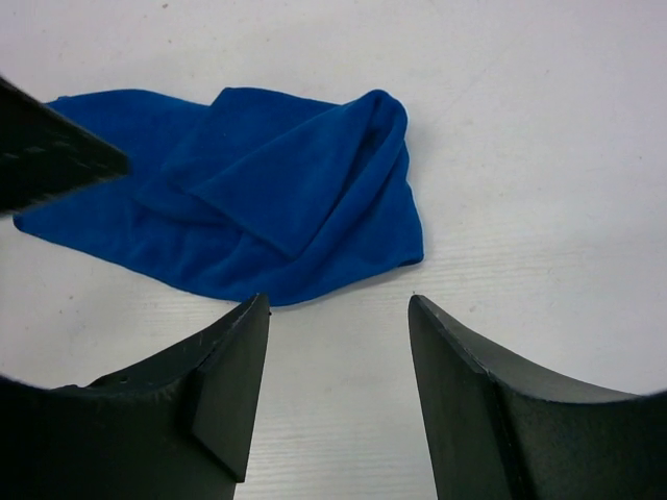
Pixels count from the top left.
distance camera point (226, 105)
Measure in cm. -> 34.7 cm.
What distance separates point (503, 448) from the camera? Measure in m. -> 0.064 m.
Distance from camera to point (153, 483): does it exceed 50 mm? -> Yes.
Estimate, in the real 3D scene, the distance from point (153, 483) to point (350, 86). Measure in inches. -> 13.7 in.
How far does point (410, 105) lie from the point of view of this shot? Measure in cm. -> 34.2 cm.
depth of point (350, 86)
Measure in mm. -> 357 mm.
